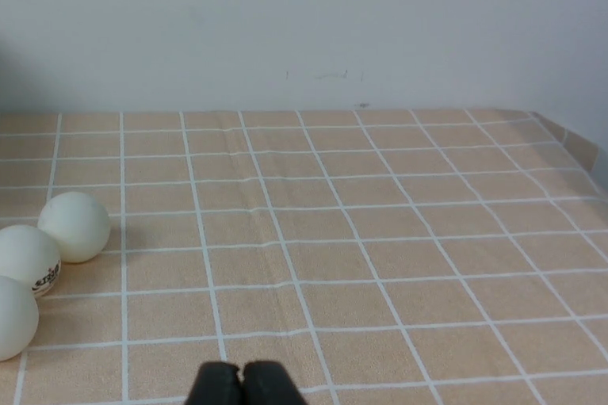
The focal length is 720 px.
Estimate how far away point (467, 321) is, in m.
0.383
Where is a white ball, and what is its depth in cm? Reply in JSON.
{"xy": [73, 220], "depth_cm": 39.3}
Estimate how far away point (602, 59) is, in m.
0.604
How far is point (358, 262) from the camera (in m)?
0.424
